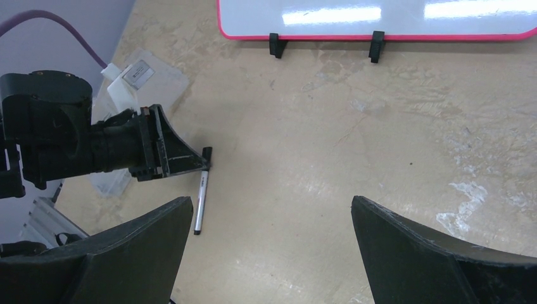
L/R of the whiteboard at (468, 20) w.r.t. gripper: right
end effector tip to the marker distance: 32.6 cm
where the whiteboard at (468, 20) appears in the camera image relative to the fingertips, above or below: above
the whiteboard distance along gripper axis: 21.5 cm
